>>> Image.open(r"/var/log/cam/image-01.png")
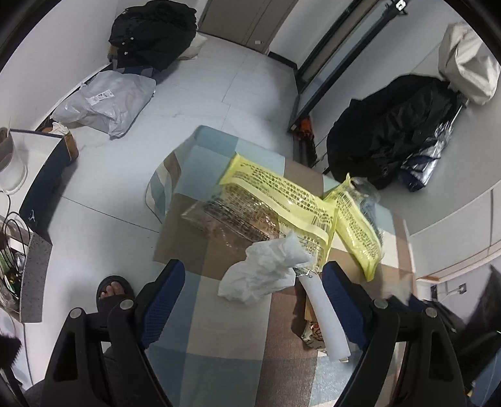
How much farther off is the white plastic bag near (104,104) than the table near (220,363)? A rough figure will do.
About 39 centimetres
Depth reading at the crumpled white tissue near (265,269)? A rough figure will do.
About 13 centimetres
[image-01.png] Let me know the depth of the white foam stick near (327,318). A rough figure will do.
About 14 centimetres
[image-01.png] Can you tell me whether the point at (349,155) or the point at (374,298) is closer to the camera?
The point at (374,298)
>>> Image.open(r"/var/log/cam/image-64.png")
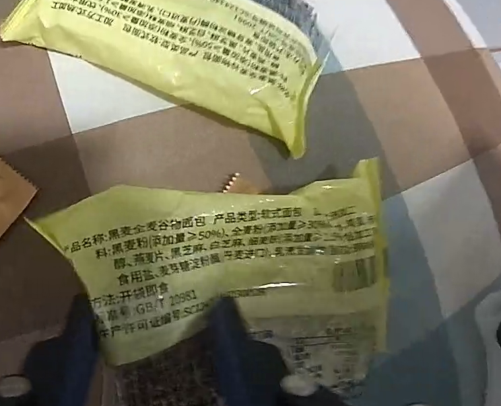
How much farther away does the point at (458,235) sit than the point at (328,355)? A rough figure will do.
About 5 centimetres
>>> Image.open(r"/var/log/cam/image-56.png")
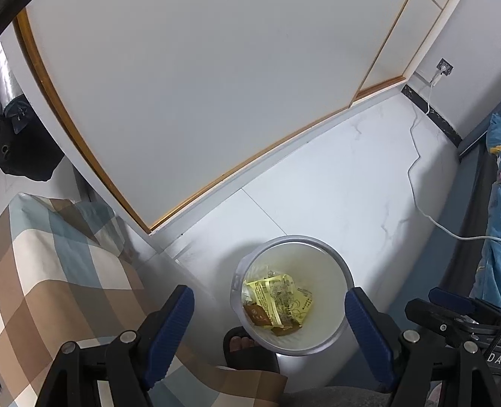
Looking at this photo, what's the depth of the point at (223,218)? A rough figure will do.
About 62 centimetres
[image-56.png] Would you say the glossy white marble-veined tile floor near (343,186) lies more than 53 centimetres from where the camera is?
Yep
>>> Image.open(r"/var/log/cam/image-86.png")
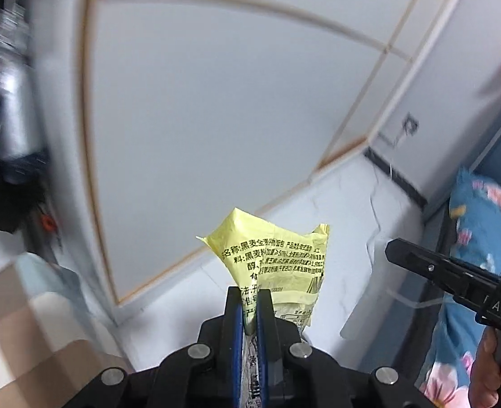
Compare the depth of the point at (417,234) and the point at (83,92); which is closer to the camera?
The point at (83,92)
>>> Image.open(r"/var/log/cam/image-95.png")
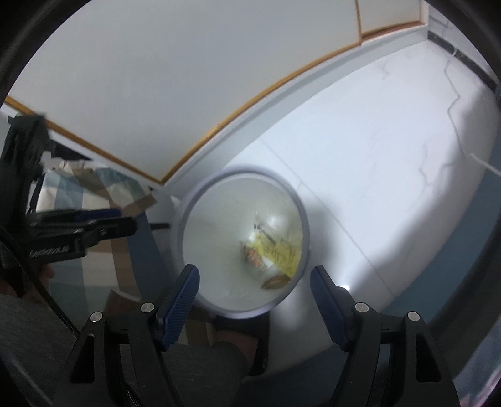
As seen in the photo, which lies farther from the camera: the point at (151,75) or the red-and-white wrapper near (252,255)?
The red-and-white wrapper near (252,255)
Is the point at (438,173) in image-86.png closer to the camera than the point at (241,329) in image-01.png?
Nope
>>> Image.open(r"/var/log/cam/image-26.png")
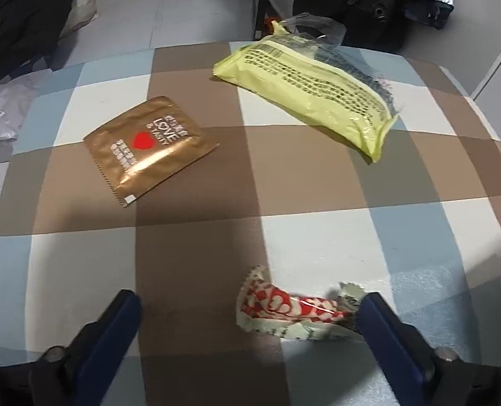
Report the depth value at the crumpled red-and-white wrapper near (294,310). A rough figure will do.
About 11 centimetres
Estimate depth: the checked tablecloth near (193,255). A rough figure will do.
About 13 centimetres
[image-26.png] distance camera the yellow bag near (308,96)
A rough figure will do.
About 17 centimetres
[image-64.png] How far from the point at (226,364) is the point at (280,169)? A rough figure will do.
About 8 centimetres
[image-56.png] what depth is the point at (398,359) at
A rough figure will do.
About 5 centimetres
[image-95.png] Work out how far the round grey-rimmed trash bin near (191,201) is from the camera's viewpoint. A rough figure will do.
About 28 centimetres
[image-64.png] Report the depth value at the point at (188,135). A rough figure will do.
About 15 centimetres
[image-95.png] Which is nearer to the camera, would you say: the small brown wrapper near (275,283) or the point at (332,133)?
The small brown wrapper near (275,283)
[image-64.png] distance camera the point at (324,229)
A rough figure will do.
About 13 centimetres
